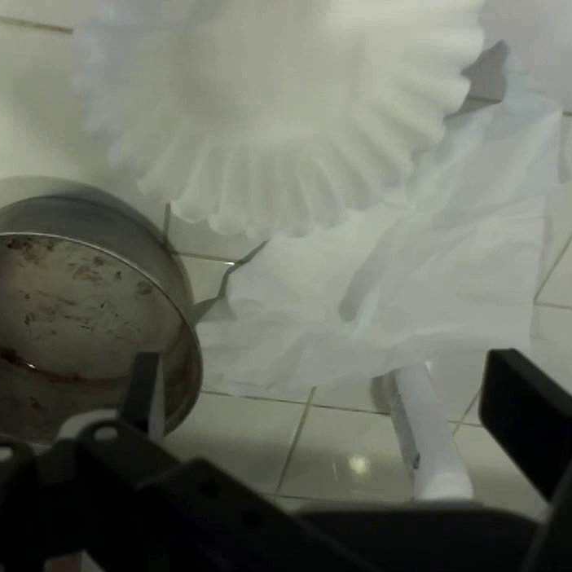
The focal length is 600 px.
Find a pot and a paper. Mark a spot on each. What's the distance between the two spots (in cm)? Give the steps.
Pot: at (50, 296), depth ≈ 36.1 cm
Paper: at (398, 288), depth ≈ 34.4 cm
Gap in the image plane ≈ 20.5 cm
Depth gap = 36.1 - 34.4 = 1.7 cm
Straight-line distance = √(gap in the image plane² + depth gap²) = √(20.5² + 1.7²) = 20.6 cm
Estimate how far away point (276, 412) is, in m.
0.429
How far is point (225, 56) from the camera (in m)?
0.274
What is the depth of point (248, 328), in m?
0.353
